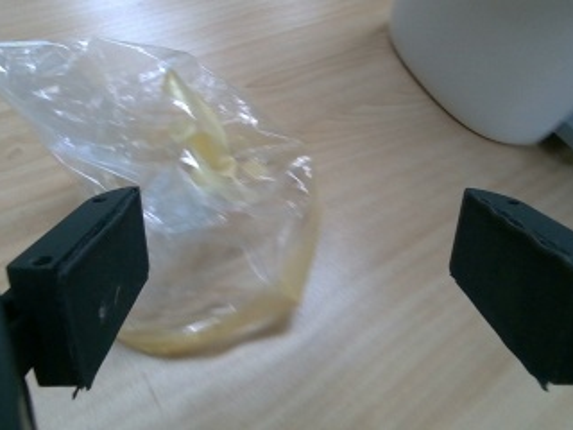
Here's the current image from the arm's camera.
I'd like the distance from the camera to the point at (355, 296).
205 millimetres
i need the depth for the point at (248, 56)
300 millimetres
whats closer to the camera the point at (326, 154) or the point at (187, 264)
the point at (187, 264)
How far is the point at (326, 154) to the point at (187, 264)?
115 millimetres
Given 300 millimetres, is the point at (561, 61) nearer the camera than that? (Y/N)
Y
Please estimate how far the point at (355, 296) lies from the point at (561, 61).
178 millimetres
